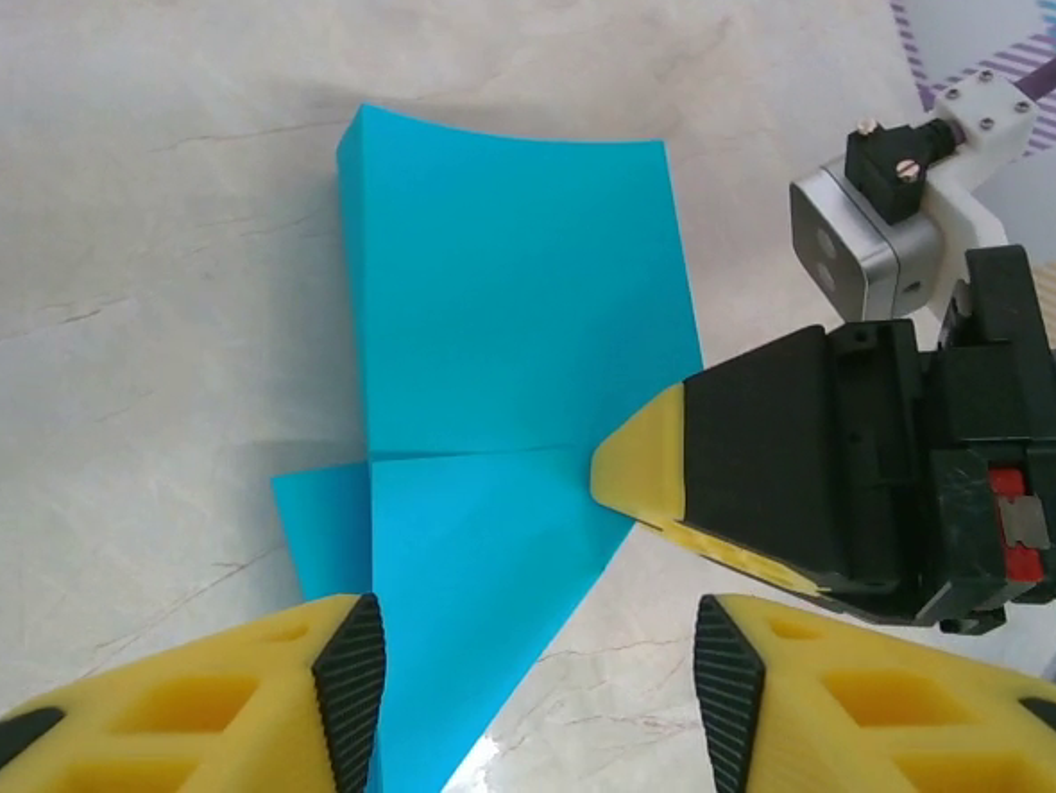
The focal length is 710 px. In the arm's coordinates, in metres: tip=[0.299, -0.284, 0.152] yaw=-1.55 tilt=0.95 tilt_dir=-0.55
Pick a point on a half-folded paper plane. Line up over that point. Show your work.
Half-folded paper plane: pixel (507, 292)
Going straight down, the gripper lands at: (246, 606)
Gap right in the image: about 0.053 m
Gap up in the image: about 0.089 m
Image right, in the arm's axes = (cos(yaw), sin(yaw)) = (cos(-1.55), sin(-1.55)) = (0.021, -1.000)
Image up, in the arm's axes = (-sin(yaw), cos(yaw)) = (1.000, 0.021)
Move = gap right * image right + gap up * image up = 0.053 * (0.021, -1.000) + 0.089 * (1.000, 0.021) = (0.090, -0.051) m
New position = tip + move = (0.299, -0.284) + (0.090, -0.051) = (0.389, -0.335) m
Distance to move = sqrt(0.090^2 + (-0.051)^2) = 0.103 m
Already lined up (within 0.02 m)? 0.103 >= 0.02, so no
